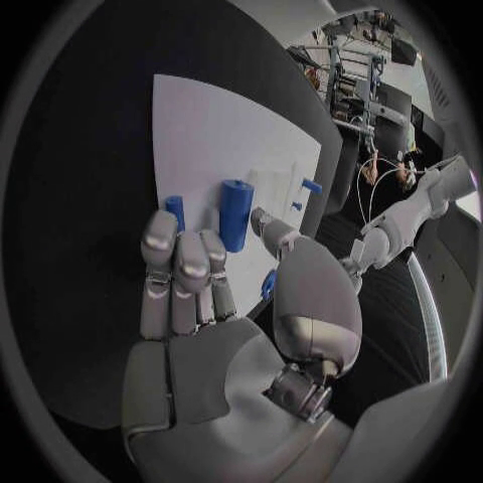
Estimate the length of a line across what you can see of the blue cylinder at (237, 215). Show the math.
Actual size ≈ 3.1 cm
Endpoints: (220, 214), (249, 217)
Size in pixels = sqrt((249 - 220)^2 + (217 - 214)^2) = 29 px
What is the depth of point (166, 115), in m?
0.077
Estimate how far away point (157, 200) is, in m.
0.103
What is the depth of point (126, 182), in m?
0.079
